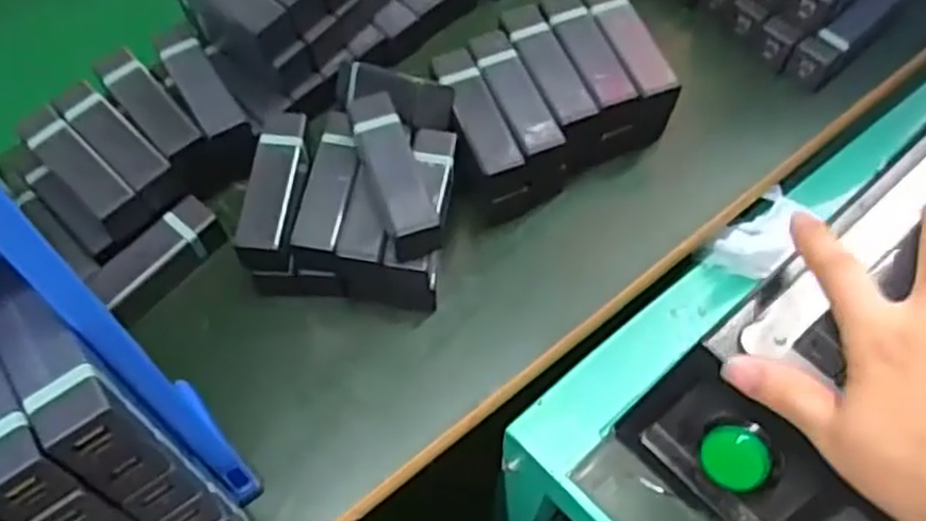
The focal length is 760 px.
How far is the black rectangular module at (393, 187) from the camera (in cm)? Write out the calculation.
Opposite edges: (366, 95), (423, 257)
Actual span ≈ 9.2 cm
Span in the image = √((423 - 366)² + (257 - 95)²) = 172 px
Distance from the camera = focal length × actual span / span in the image = 760 × 9.2 / 172 = 40.7 cm
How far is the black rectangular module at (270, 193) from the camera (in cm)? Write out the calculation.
Opposite edges: (285, 113), (258, 275)
Actual span ≈ 9.4 cm
Span in the image = √((285 - 258)² + (275 - 113)²) = 164 px
Distance from the camera = focal length × actual span / span in the image = 760 × 9.4 / 164 = 43.6 cm
